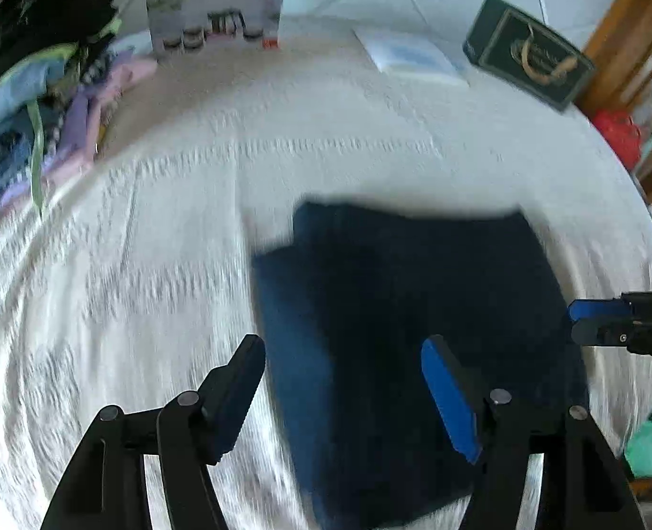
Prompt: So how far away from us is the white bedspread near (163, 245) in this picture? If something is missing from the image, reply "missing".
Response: 21.3cm from the camera.

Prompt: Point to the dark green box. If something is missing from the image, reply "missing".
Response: (527, 52)

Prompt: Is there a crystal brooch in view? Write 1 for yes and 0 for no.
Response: 0

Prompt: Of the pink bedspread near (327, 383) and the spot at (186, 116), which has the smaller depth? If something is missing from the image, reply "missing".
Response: missing

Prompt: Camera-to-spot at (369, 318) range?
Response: The camera is 18.4cm from the spot at (369, 318).

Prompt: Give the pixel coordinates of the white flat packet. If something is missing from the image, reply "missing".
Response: (411, 57)

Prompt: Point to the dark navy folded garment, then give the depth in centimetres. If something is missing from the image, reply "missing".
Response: (405, 330), 18.4cm

